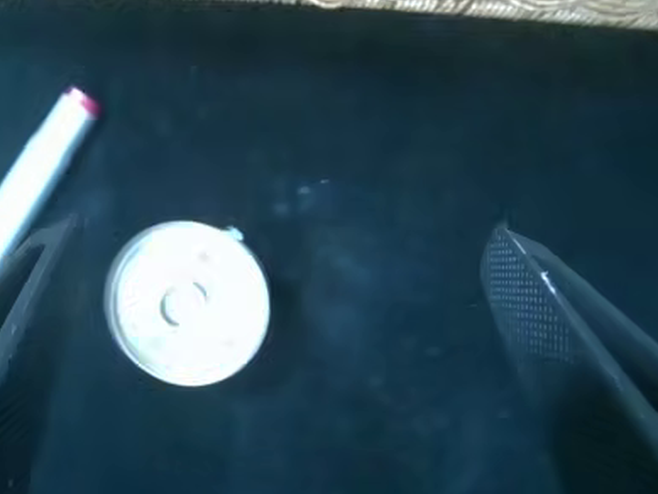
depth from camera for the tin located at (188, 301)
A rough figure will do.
approx. 0.22 m
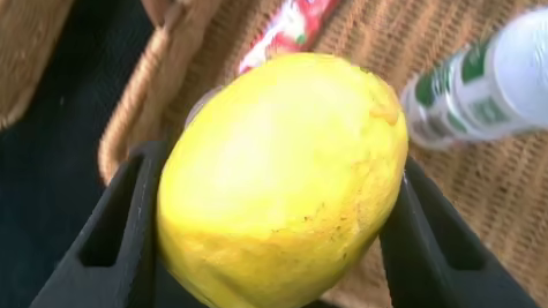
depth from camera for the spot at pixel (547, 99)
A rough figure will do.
approx. 0.16 m
